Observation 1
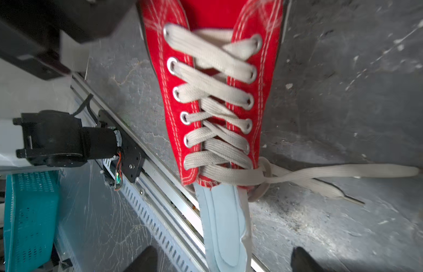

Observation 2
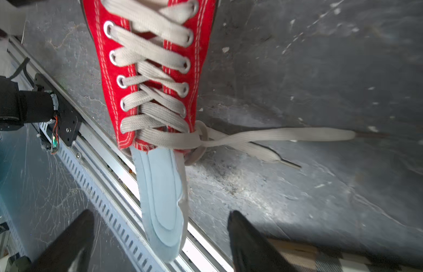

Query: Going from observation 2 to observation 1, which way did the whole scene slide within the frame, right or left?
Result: right
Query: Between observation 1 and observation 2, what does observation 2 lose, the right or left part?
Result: left
